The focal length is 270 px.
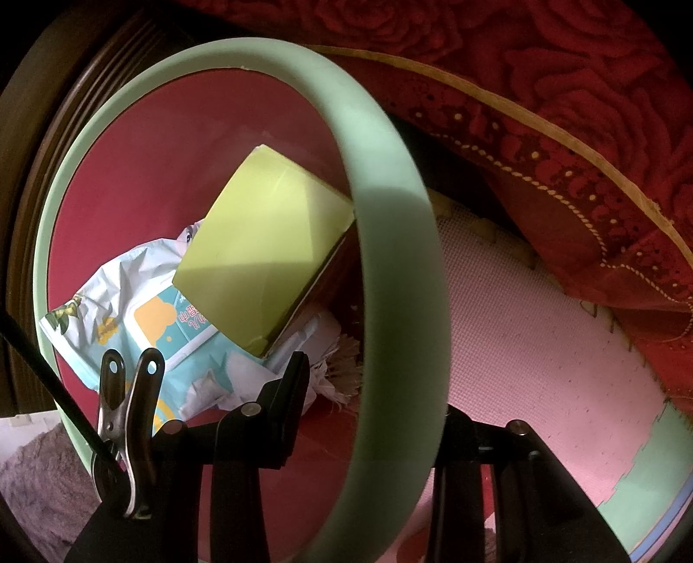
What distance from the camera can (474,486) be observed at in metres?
0.05

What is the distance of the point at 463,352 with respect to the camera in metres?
0.26

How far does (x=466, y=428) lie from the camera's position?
0.07 metres

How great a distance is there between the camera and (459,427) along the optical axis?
69 mm

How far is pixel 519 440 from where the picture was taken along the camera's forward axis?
6.4cm

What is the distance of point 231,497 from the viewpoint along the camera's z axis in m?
0.04

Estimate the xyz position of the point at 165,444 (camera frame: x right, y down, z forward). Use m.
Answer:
(-0.058, 0.049, 0.058)

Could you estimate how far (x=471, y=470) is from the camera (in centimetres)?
5.3

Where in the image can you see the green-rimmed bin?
[390,225]

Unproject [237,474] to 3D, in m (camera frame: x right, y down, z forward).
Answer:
(-0.028, 0.048, 0.051)

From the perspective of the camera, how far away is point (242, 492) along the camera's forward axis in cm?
4.6
